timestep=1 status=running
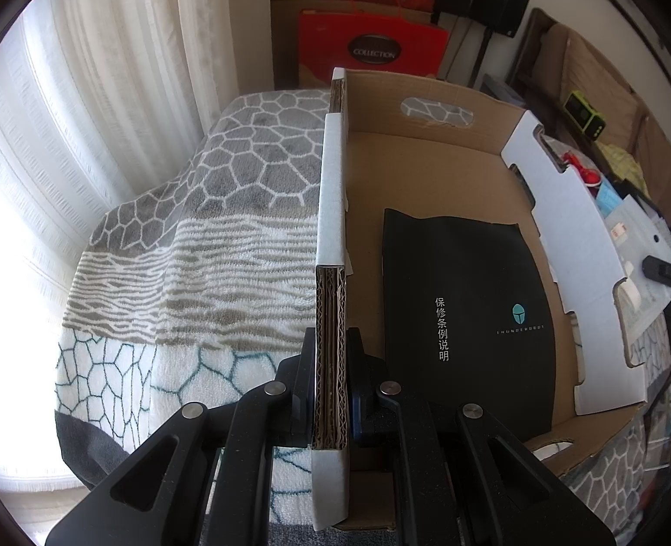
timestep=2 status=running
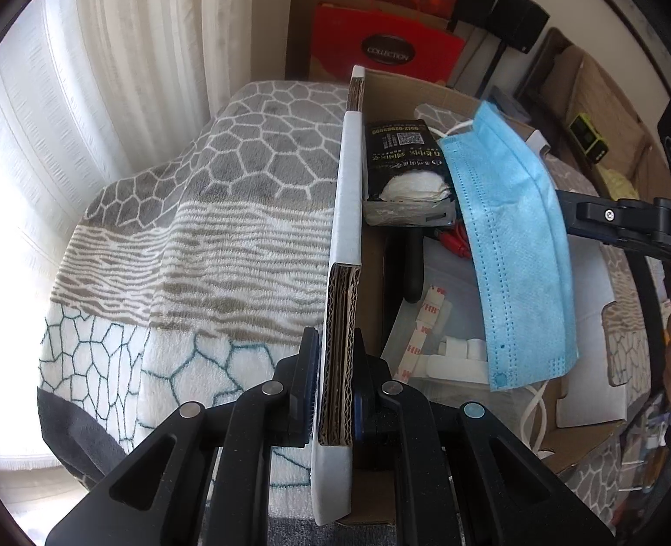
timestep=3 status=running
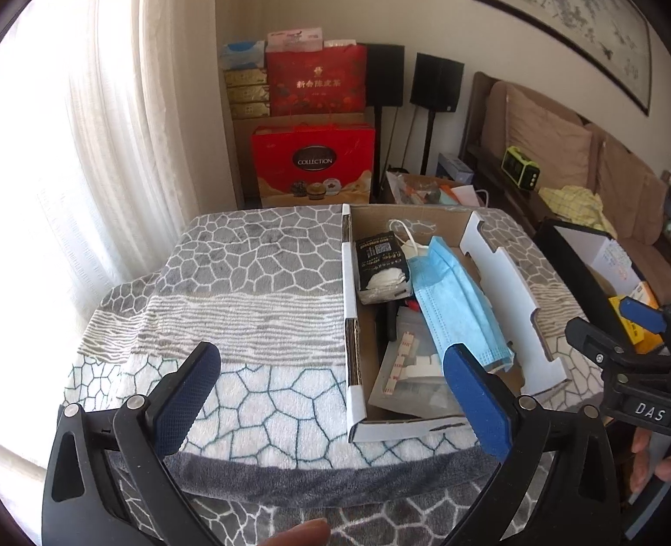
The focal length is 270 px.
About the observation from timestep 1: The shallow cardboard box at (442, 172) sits 19.0 cm from the camera.
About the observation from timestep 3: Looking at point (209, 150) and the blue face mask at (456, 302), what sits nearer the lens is the blue face mask at (456, 302).
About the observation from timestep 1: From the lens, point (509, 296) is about 13.3 cm away.
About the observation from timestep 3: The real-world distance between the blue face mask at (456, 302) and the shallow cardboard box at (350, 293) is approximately 9.1 cm.
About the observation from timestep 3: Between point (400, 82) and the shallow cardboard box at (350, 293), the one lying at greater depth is point (400, 82).
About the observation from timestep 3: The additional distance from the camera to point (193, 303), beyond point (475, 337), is 9.3 cm.
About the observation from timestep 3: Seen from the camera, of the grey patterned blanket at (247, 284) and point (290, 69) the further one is point (290, 69).
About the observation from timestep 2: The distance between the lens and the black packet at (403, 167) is 14.4 cm.
